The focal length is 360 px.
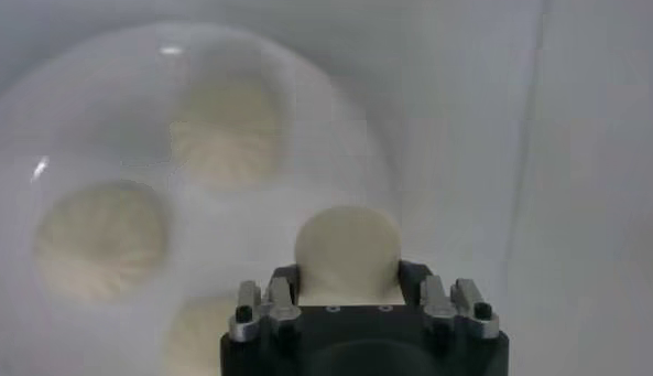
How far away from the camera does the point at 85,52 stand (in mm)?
229

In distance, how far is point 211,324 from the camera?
0.284 m

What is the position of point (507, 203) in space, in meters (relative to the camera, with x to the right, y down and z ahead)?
(0.182, 0.016, 0.361)

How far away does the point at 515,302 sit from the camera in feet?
1.200

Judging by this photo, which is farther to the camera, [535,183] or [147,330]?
[535,183]

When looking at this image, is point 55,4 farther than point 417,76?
No

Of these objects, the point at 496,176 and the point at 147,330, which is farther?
the point at 496,176

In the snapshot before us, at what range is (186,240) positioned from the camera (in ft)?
0.899

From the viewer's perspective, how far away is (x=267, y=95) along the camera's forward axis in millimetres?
272

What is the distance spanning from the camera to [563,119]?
1.135ft

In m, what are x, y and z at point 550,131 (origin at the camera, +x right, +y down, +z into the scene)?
(0.224, -0.056, 0.356)

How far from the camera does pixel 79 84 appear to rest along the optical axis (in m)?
0.234

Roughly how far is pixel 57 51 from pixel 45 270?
0.484ft

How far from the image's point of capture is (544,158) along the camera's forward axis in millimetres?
358

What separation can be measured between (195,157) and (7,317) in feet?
0.532

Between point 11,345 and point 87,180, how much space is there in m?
0.123

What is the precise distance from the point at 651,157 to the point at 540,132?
0.092 m

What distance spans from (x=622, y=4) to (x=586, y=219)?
7.45 inches

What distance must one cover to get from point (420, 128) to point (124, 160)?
0.237 metres

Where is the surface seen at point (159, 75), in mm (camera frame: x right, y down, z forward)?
(-114, -77, 249)

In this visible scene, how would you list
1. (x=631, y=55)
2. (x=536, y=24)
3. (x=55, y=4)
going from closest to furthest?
(x=55, y=4) < (x=631, y=55) < (x=536, y=24)

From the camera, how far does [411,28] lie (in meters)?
0.311

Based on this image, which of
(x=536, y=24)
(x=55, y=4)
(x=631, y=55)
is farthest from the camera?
(x=536, y=24)
